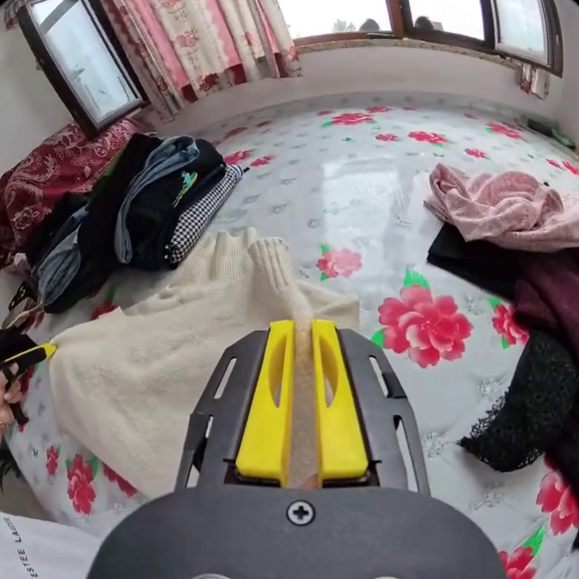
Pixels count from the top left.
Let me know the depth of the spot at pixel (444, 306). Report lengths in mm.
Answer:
353
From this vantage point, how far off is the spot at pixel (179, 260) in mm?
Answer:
590
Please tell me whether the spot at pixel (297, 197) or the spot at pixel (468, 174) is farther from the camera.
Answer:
spot at pixel (297, 197)
